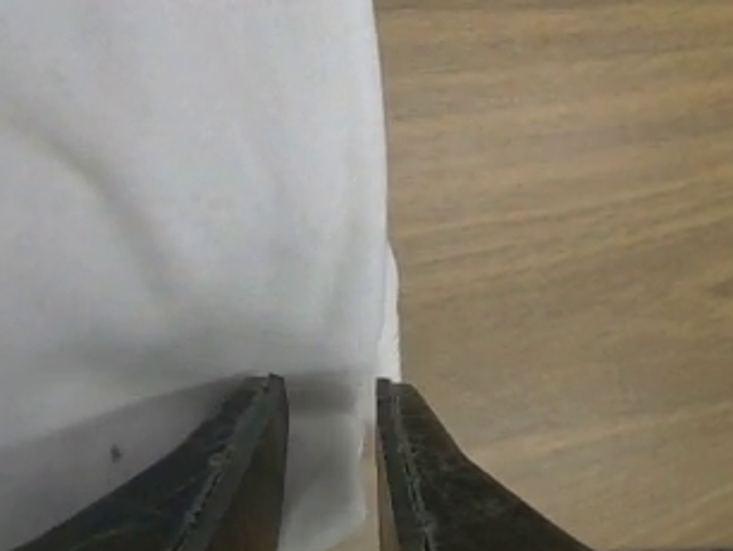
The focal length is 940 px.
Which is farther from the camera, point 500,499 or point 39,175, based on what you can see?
point 39,175

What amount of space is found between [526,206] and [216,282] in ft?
0.246

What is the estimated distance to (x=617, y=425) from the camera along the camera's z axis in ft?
0.706

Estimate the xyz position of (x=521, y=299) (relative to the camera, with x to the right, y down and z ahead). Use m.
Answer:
(0.033, 0.005, 0.201)

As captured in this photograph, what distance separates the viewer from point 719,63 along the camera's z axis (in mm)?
219

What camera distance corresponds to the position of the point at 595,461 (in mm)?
213

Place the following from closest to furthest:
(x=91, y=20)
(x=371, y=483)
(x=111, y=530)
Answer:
(x=111, y=530) < (x=91, y=20) < (x=371, y=483)

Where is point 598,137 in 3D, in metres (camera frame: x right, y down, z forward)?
(0.051, -0.030, 0.206)

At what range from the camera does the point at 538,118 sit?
199mm

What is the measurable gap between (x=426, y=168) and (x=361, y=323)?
3.8 cm

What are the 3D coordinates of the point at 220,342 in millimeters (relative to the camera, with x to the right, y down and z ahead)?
(-25, 11, 160)

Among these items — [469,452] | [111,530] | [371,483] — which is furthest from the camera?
[371,483]

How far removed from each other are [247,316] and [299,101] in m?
0.038

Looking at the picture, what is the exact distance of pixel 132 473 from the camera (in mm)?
101

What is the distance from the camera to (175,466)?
12.1 cm

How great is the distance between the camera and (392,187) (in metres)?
0.186

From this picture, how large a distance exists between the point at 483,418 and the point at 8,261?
0.251 feet

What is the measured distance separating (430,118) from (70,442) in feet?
0.303

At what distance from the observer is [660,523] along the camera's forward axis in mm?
223

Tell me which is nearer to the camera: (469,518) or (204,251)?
(469,518)

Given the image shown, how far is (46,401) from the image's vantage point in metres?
0.150

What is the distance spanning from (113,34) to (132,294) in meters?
0.041
